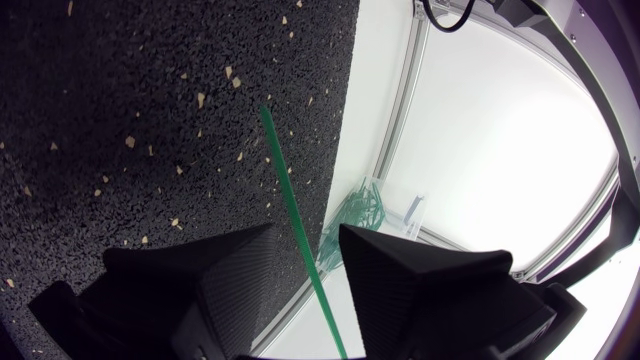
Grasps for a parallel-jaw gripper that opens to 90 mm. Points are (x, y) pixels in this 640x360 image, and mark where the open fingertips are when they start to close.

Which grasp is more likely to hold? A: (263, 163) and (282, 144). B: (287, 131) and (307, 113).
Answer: A

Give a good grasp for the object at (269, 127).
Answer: [[261, 168], [285, 145]]

